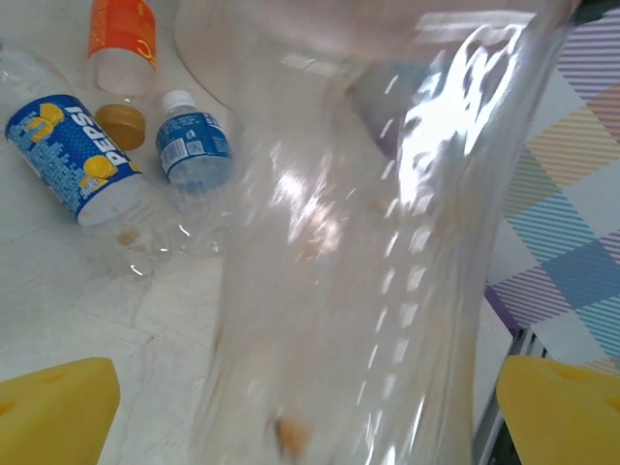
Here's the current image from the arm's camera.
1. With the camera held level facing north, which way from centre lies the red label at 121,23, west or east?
west
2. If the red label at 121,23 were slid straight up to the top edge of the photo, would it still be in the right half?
no
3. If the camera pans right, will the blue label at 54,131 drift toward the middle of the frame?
no
